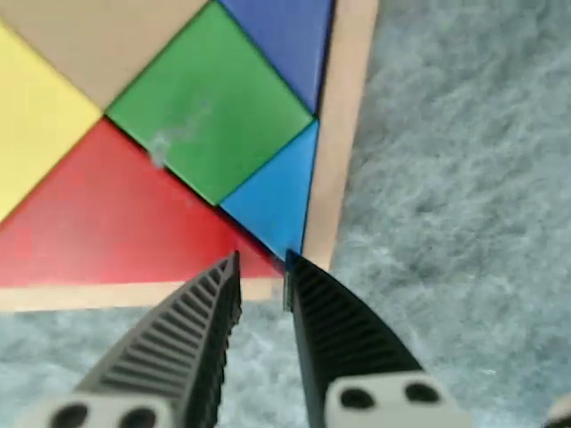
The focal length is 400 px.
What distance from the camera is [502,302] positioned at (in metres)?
0.158

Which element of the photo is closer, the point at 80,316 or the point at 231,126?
the point at 231,126

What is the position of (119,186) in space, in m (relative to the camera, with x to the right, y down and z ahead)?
(-0.039, -0.006, 0.102)

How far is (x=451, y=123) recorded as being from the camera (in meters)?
0.110

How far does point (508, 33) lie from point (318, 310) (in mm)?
82

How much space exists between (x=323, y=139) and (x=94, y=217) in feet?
0.206

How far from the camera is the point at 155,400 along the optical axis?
72 mm

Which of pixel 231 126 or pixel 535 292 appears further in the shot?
pixel 535 292

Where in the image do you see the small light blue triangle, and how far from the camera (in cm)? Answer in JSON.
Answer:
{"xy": [273, 201], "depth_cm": 11.2}

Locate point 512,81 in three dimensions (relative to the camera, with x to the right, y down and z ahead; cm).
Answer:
(6.2, -3.3, 10.6)

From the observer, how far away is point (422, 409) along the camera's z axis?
69 mm

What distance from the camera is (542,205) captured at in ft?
0.436

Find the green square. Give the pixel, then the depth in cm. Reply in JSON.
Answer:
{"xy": [210, 111], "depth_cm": 9.5}

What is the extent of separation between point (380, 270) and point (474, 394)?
0.329 ft

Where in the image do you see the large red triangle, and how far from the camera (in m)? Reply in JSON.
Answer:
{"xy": [115, 214], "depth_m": 0.107}

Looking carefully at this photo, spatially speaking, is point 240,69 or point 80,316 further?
point 80,316

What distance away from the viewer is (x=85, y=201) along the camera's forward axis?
0.103 metres

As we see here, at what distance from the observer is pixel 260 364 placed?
0.166 meters

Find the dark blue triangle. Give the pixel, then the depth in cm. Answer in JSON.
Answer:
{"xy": [286, 36], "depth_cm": 8.8}

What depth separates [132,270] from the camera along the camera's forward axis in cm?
11.8

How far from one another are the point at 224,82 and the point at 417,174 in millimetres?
61

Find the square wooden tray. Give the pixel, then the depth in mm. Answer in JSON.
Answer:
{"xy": [335, 134], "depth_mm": 104}
